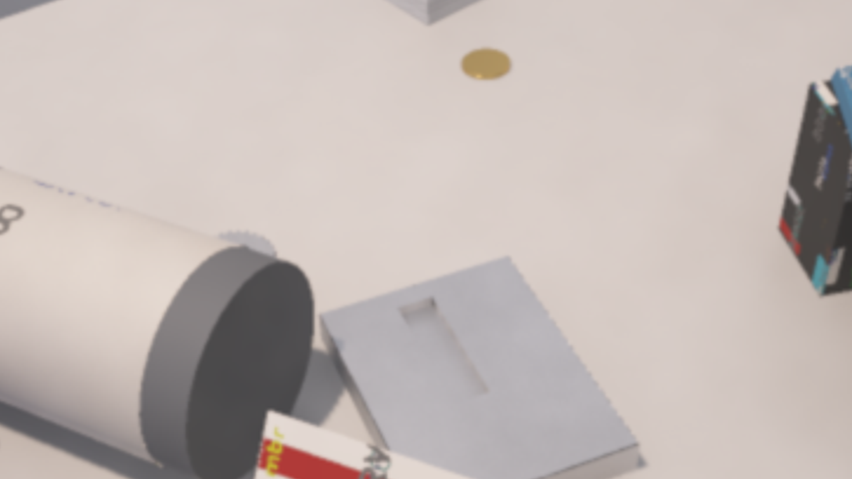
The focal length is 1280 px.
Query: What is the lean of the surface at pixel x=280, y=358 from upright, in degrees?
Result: 0
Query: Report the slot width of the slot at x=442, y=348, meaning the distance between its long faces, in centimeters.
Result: 1.2
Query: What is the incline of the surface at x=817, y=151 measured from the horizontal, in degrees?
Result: 90
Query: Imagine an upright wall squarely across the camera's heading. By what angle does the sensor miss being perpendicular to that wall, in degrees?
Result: 49
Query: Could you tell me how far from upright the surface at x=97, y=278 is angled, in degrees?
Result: 71
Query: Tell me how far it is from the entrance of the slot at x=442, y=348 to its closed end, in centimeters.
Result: 0.4
